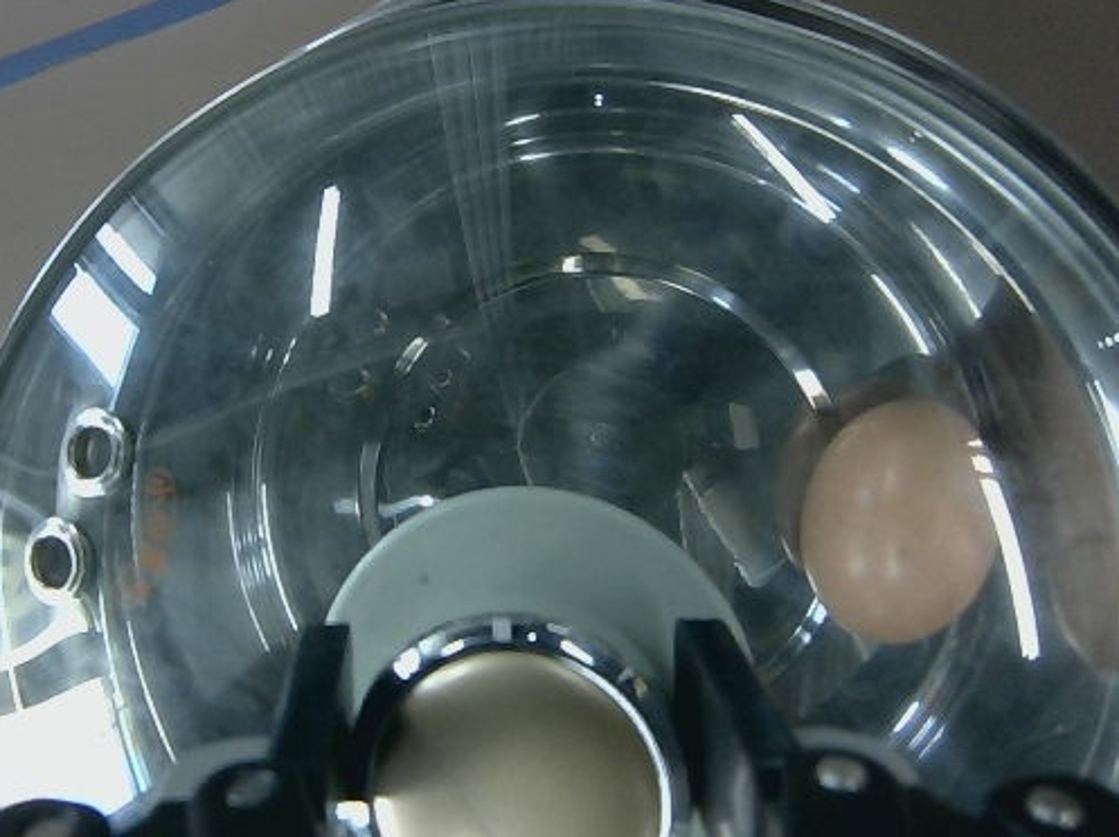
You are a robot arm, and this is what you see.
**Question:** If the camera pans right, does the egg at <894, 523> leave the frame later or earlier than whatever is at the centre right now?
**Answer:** Later.

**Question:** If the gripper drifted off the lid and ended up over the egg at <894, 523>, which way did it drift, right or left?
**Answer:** Right.

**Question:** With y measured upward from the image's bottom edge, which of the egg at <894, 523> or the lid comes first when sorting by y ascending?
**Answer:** The egg.

